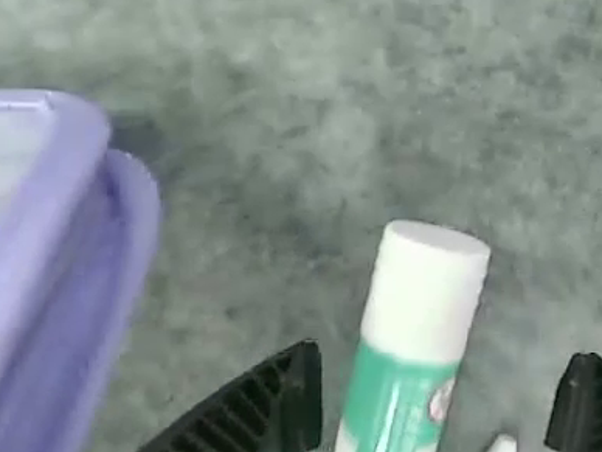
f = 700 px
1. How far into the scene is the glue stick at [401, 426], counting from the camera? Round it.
About 0.12 metres.
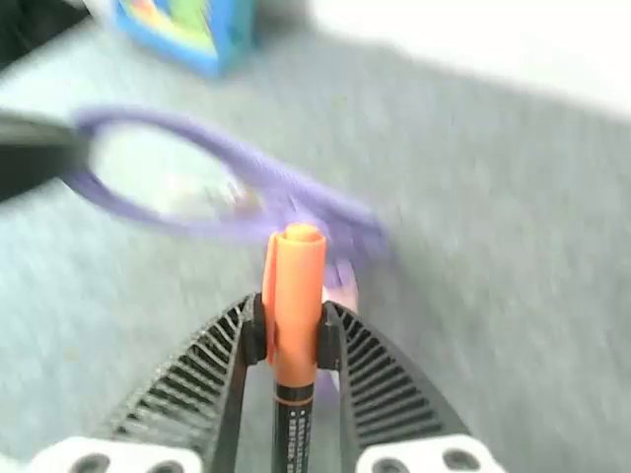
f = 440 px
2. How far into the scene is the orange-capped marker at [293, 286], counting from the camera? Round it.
About 0.12 metres.
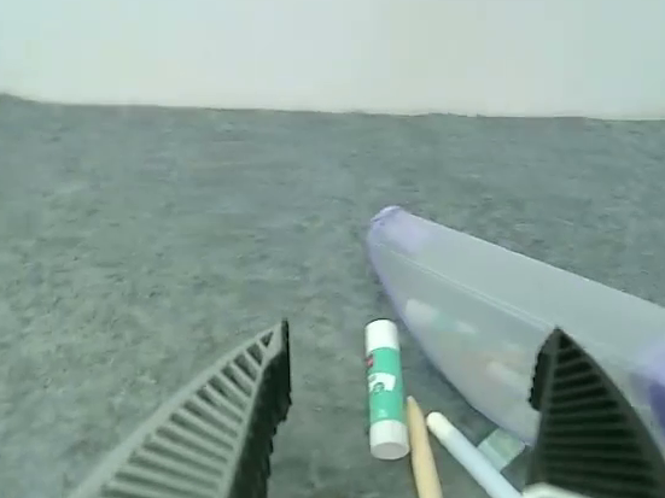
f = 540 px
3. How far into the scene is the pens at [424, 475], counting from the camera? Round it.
About 0.27 metres.
